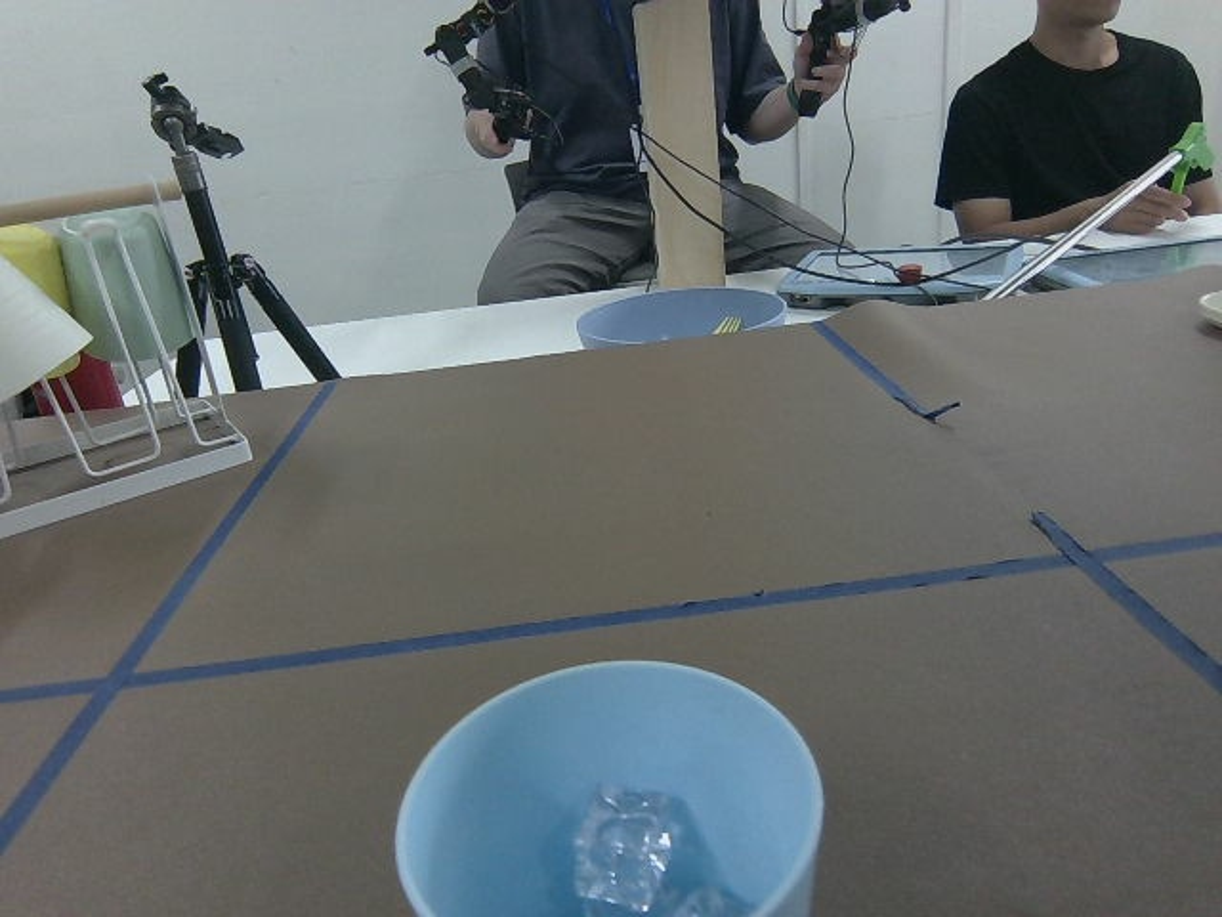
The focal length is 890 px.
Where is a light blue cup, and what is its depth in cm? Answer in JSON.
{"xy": [499, 793], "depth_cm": 18.6}
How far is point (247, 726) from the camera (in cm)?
32.8
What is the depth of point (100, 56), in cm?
219.5
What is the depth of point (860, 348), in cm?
65.3
